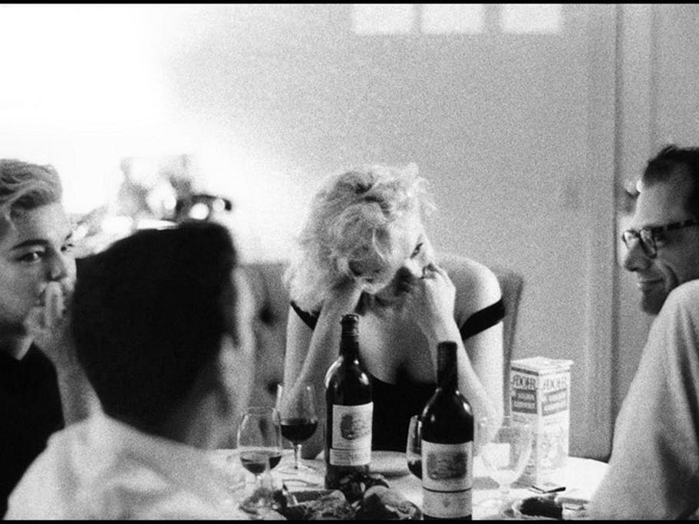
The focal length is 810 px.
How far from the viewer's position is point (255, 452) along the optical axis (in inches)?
50.4

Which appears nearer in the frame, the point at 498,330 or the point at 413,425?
the point at 413,425

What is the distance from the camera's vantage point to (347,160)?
1.64 m

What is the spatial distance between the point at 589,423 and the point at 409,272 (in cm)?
48

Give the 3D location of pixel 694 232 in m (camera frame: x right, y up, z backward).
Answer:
(0.63, 0.05, -1.49)

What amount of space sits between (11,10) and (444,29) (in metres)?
0.88

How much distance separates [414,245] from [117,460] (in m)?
0.70

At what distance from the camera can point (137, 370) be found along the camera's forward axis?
1.55 metres

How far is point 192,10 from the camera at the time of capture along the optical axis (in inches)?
64.4

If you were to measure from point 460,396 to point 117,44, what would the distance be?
0.98m

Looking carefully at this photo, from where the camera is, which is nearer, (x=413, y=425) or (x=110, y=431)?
(x=413, y=425)

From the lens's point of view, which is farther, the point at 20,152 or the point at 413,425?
the point at 20,152

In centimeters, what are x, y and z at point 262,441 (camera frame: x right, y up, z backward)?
(-14, -29, -129)

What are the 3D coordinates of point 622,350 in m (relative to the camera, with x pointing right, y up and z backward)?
(0.55, -0.18, -1.64)

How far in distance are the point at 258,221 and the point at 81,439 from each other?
55 centimetres

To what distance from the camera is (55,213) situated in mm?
1593

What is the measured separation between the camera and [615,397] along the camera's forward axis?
5.41 ft

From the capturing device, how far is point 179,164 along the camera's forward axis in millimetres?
1621

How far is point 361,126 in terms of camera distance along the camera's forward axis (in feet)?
5.39

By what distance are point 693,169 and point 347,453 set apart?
86 cm

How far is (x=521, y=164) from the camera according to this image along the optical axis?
5.37ft
